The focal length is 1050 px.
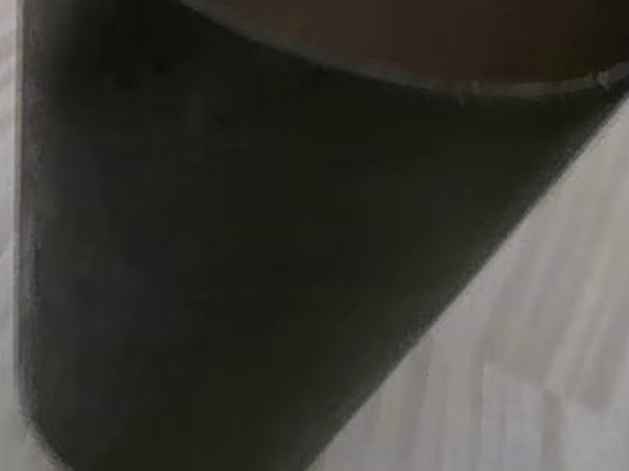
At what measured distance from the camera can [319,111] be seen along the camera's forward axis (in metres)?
0.10

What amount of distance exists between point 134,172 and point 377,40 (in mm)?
62

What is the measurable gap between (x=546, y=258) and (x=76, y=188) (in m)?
0.16

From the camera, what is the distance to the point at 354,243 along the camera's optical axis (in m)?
0.12

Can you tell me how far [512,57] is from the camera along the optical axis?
155 mm

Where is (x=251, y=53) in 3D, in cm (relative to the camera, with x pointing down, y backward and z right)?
(-1.7, -9.9, -0.6)

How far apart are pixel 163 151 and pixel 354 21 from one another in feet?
0.20

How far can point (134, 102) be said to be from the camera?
11.2 cm

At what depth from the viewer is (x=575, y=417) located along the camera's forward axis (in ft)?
0.77

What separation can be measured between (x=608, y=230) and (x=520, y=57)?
0.13 metres

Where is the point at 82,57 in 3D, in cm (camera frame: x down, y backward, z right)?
(-2.0, -11.4, -2.6)

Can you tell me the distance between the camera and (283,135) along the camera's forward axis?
10.6 cm

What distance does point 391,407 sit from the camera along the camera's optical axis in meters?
0.22

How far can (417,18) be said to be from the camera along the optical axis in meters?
0.16

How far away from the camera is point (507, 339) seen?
242 millimetres

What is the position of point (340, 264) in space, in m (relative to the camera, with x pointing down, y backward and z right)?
(0.003, -0.125, 0.003)

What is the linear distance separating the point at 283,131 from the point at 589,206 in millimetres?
189
